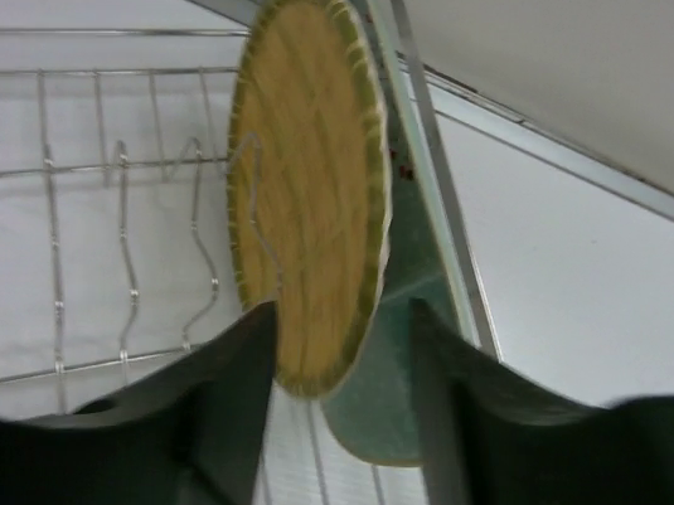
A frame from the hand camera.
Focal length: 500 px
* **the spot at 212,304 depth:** 298mm
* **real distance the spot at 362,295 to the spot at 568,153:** 325mm
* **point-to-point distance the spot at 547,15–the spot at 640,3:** 54mm
